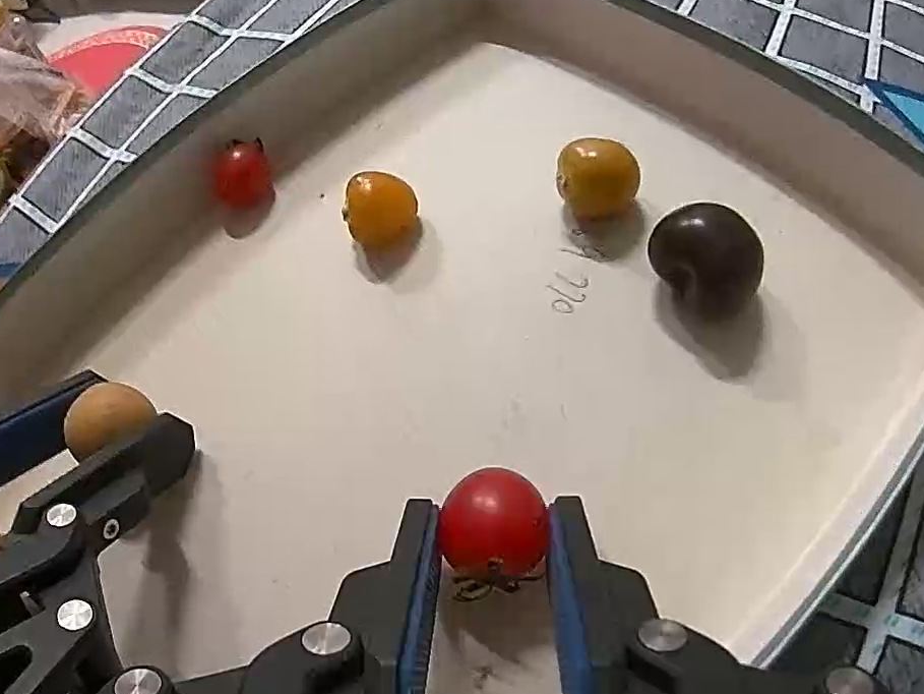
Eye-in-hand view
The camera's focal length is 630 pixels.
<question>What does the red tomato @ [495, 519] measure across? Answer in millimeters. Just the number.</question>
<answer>21</answer>
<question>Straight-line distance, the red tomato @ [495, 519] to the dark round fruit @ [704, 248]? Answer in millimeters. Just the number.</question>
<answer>76</answer>
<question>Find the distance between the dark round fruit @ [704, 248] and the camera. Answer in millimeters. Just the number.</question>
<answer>134</answer>
